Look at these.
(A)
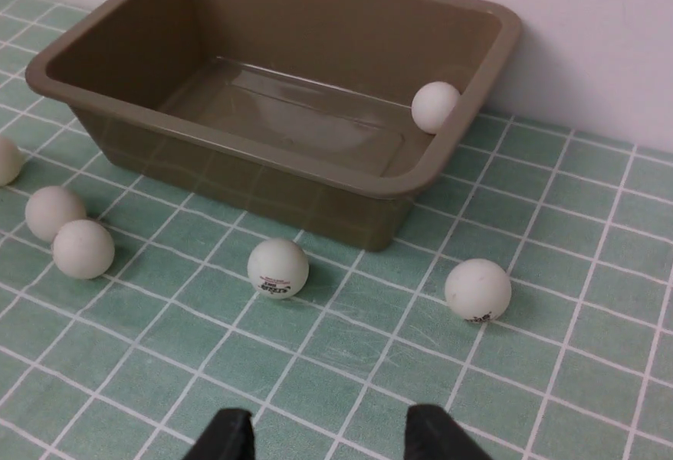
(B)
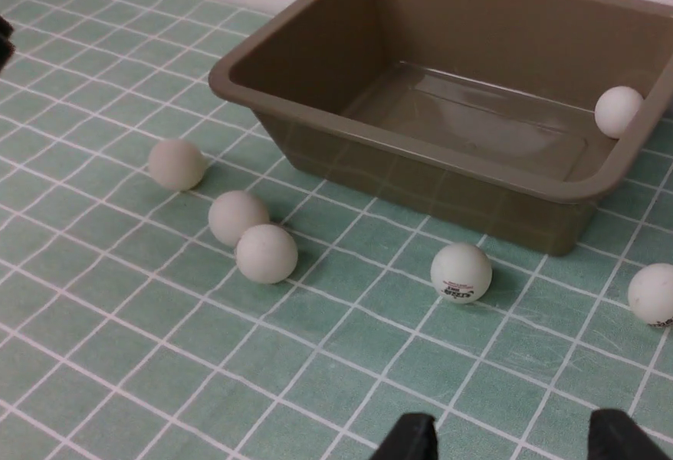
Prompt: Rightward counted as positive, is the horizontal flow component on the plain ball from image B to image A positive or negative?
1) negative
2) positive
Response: 1

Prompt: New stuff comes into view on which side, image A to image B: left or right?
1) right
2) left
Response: 2

